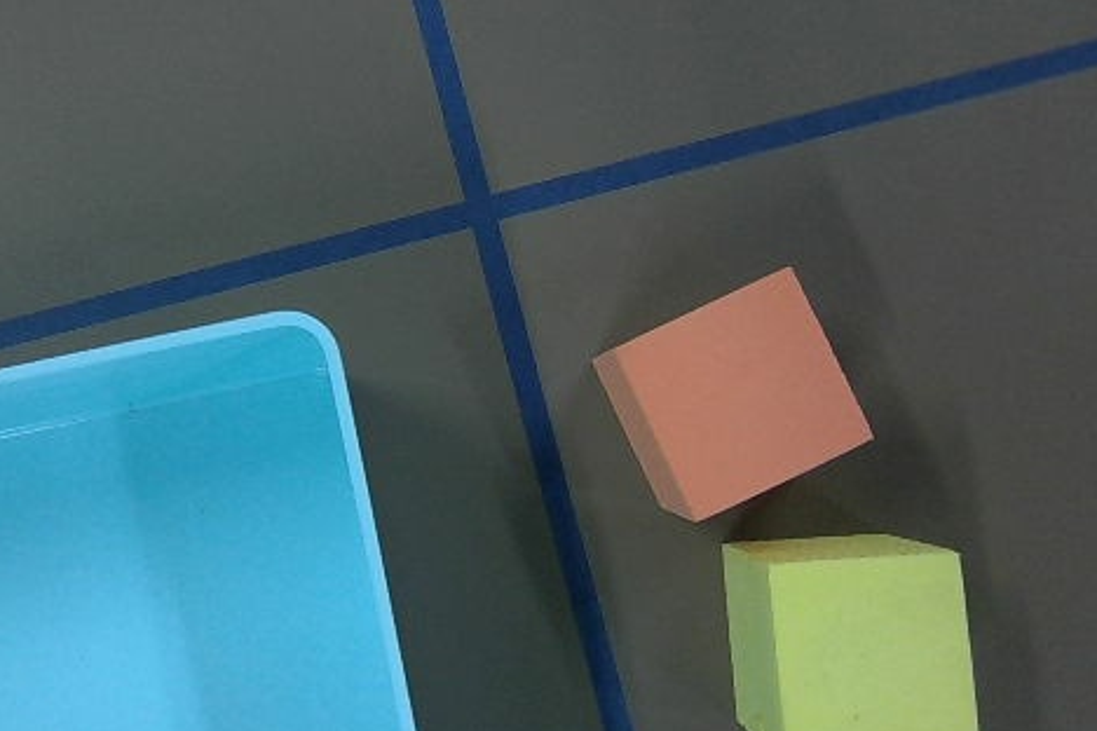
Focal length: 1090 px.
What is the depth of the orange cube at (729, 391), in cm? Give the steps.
True size ≈ 6.1 cm
Edges: (691, 311), (774, 487)
Size in the image = sqrt((774 - 691)^2 + (487 - 311)^2) = 195 px
Distance = focal length * true size / size in the image = 1090 * 6.1 / 195 = 34.1 cm
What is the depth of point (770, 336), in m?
0.347
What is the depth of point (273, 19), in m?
0.415
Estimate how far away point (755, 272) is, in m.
0.407
